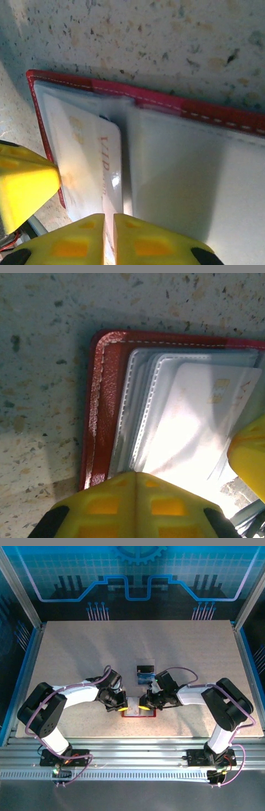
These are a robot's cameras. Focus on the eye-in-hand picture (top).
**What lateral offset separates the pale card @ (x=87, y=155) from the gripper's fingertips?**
left 9 mm

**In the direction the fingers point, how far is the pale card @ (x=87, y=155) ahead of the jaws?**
approx. 15 mm

